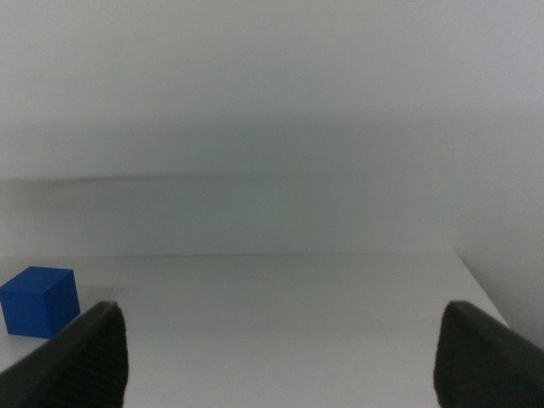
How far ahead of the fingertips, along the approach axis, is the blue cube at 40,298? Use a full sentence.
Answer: Moving straight along its axis, the tool tip reaches the level of the blue cube at 40,298 after 318 mm.
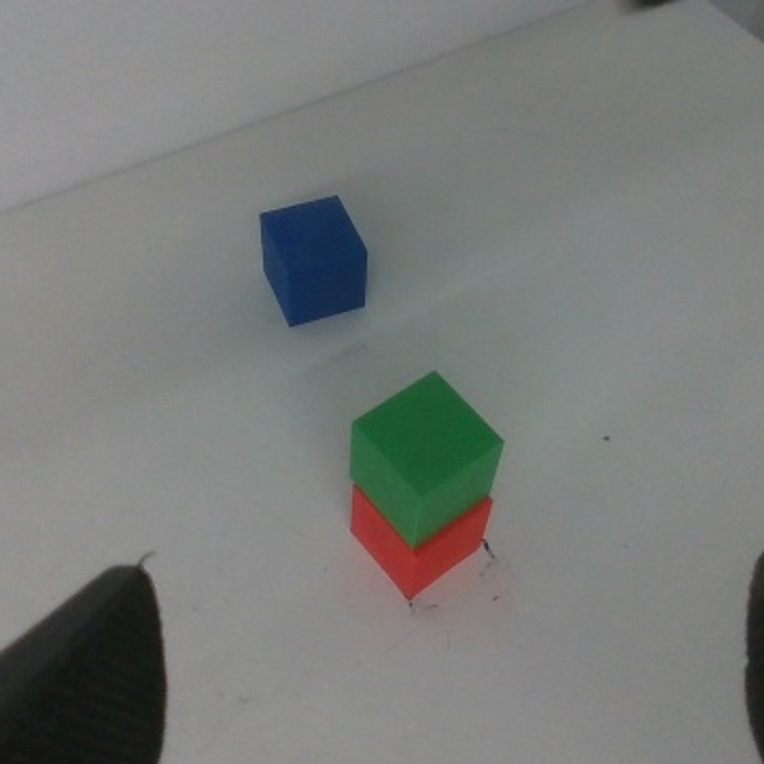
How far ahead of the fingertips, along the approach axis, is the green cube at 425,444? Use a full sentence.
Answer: Moving straight along its axis, the tool tip reaches the level of the green cube at 425,444 after 285 mm.
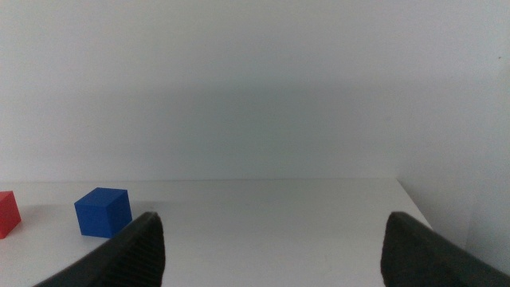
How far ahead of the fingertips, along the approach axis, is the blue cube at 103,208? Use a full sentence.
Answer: Moving straight along its axis, the tool tip reaches the level of the blue cube at 103,208 after 320 mm.
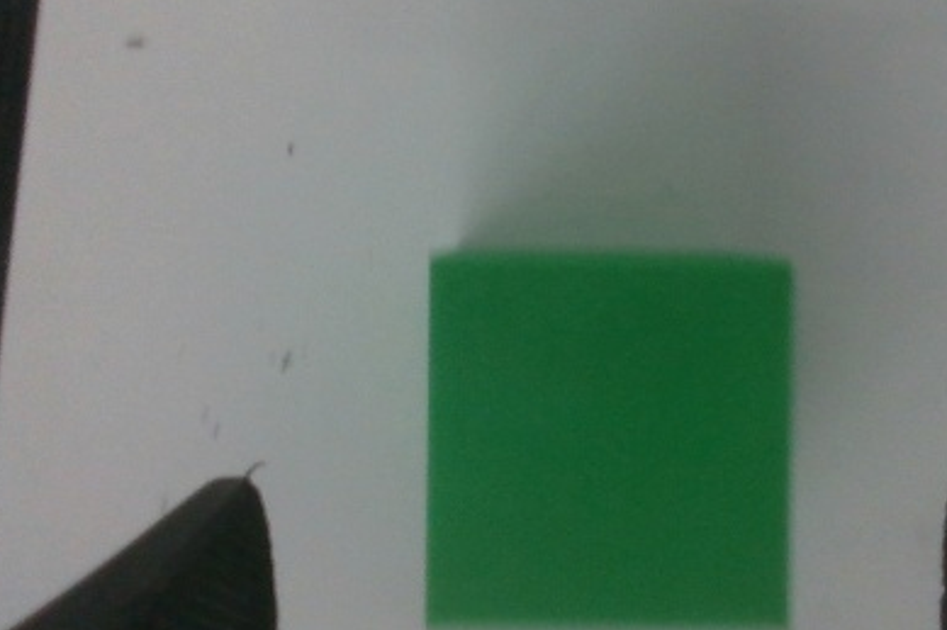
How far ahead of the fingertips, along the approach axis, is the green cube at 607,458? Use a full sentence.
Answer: Moving straight along its axis, the tool tip reaches the level of the green cube at 607,458 after 31 mm.
